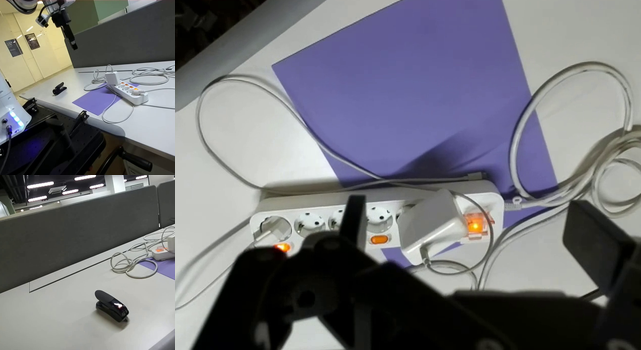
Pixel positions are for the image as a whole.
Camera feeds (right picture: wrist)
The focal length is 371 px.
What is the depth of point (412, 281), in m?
0.092
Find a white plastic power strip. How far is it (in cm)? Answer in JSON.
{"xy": [376, 200], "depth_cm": 45.4}
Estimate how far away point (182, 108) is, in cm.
43.0
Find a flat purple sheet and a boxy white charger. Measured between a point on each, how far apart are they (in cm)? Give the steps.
Flat purple sheet: at (422, 86), depth ≈ 43.4 cm
Boxy white charger: at (432, 218), depth ≈ 40.4 cm
Offset in the image plane ≈ 15.1 cm
Depth offset = 43.4 - 40.4 = 3.0 cm
Distance = sqrt(offset in the image plane^2 + depth offset^2) = sqrt(15.1^2 + 3.0^2) = 15.4 cm
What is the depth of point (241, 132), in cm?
44.6
